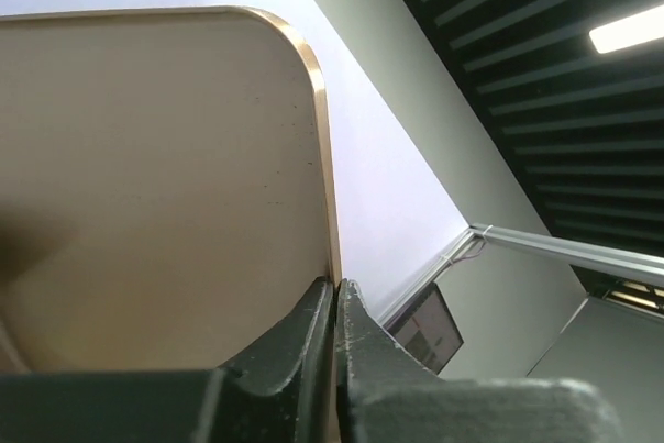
Along the gripper's pointing direction, the lid at [165, 166] lies ahead of the fingertips by 3.5 cm.
For the fingers to line up with the lid at [165, 166], the hand should shift 6.1 cm left.
